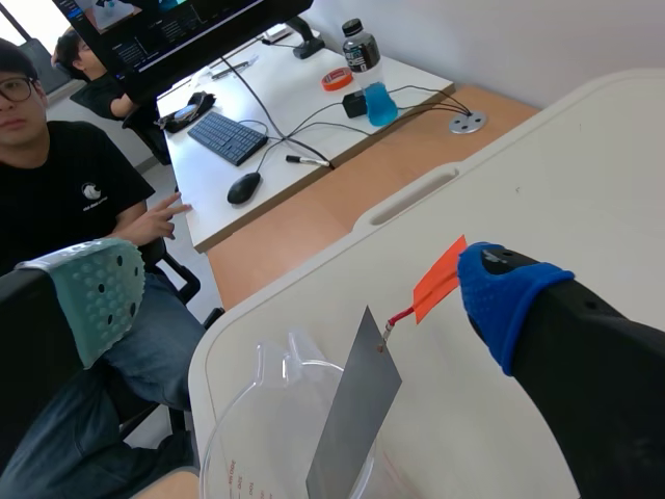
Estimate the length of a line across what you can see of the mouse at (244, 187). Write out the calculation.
Physical size ≈ 9.9 cm
Edges: (230, 203), (259, 173)
Size in the image = √((259 - 230)² + (203 - 173)²) = 42 px
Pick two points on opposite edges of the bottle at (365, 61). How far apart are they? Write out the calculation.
Physical size ≈ 22.7 cm
Edges: (351, 20), (386, 124)
Size in the image = √((386 - 351)² + (124 - 20)²) = 110 px
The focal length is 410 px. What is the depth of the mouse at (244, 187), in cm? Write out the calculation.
Distance from the camera = focal length × physical size / size in the image = 410 × 9.9 / 42 = 96.6 cm
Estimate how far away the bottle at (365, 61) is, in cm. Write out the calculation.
Distance from the camera = focal length × physical size / size in the image = 410 × 22.7 / 110 = 84.6 cm
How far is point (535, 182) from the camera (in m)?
0.365
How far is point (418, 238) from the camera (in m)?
0.371
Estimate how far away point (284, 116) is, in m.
1.143
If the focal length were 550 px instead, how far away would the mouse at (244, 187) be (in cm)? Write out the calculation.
Distance from the camera = focal length × physical size / size in the image = 550 × 9.9 / 42 = 129.6 cm
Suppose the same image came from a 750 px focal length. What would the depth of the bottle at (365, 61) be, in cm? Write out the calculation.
Distance from the camera = focal length × physical size / size in the image = 750 × 22.7 / 110 = 154.8 cm
